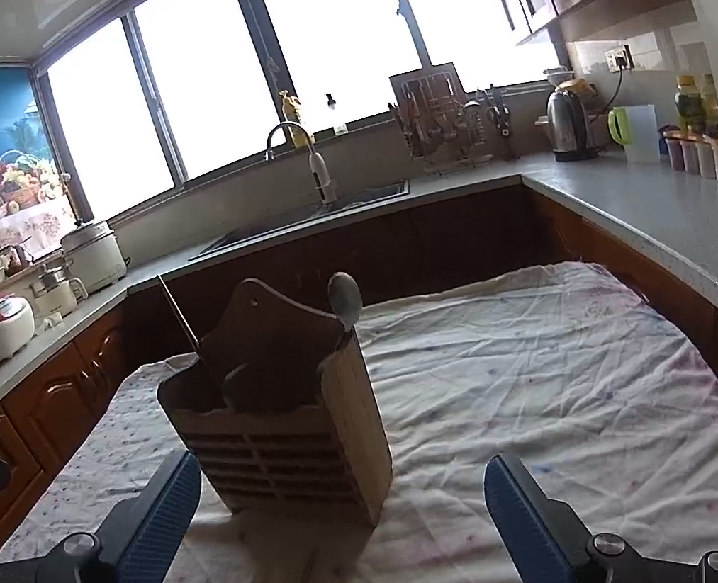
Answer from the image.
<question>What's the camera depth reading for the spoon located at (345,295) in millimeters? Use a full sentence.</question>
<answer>The range from the camera to the spoon located at (345,295) is 293 mm.</answer>
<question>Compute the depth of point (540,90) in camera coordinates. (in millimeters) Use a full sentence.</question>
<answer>The range from the camera to point (540,90) is 1593 mm.</answer>
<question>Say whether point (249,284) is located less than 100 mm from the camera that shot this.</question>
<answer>no</answer>
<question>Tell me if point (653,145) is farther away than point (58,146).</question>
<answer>no</answer>
